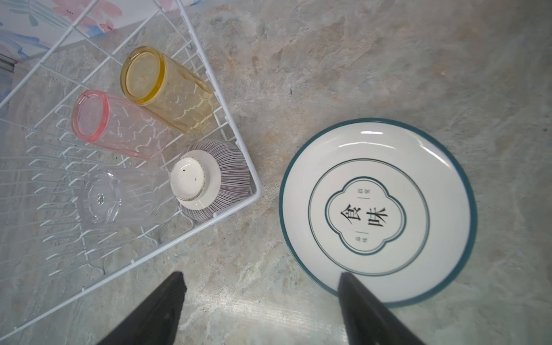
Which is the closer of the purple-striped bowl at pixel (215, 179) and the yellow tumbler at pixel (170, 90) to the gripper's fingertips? purple-striped bowl
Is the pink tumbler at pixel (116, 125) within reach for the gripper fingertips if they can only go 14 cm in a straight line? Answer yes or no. No.
